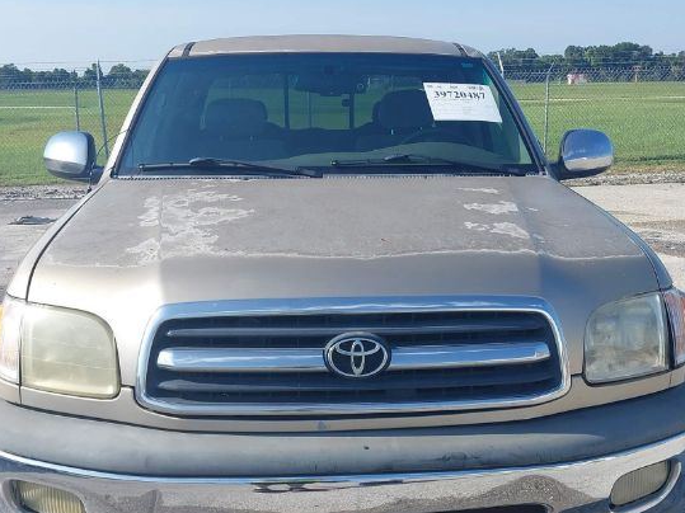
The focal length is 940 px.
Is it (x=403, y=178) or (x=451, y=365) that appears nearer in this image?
(x=451, y=365)

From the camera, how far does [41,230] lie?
10.4m

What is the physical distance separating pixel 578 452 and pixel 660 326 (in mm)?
541

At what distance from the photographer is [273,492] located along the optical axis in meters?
2.34

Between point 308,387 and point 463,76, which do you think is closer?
point 308,387

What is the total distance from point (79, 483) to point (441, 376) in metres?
0.99

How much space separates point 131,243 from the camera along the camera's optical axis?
2.91 metres

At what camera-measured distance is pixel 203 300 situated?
2484mm

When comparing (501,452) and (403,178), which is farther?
(403,178)

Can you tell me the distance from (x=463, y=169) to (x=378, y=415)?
5.54ft

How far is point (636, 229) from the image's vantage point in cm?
1026

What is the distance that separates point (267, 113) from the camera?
414 centimetres

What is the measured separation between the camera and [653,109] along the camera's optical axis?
36.3 meters

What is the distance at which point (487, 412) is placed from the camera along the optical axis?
99.0 inches

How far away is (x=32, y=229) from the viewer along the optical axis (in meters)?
10.7

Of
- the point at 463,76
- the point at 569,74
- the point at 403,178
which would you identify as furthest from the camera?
the point at 569,74

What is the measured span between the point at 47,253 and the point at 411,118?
187 cm

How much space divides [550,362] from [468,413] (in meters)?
0.27

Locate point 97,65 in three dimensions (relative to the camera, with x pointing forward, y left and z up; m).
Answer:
(14.55, 3.77, 2.94)

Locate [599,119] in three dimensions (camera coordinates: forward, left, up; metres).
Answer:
(29.31, -8.01, 4.25)

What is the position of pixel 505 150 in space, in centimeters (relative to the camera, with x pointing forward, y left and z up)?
(415, -72, 47)

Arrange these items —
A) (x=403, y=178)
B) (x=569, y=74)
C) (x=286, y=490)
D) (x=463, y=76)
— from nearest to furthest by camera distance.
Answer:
1. (x=286, y=490)
2. (x=403, y=178)
3. (x=463, y=76)
4. (x=569, y=74)

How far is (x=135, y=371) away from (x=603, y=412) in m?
1.29
